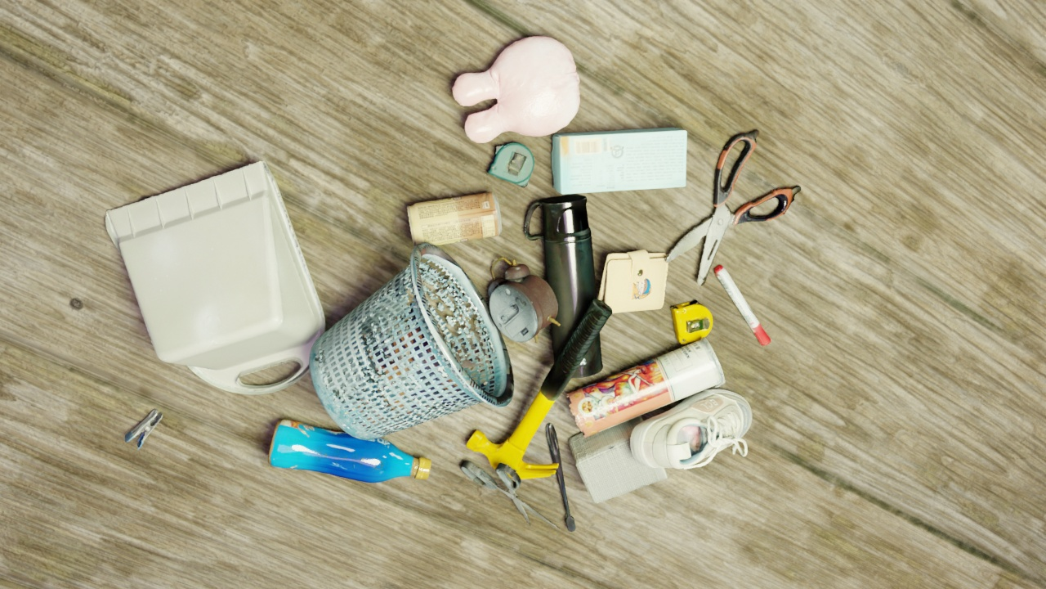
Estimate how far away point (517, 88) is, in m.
0.916
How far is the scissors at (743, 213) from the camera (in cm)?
104.2
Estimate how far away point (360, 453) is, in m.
1.008
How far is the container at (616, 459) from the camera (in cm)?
109.2
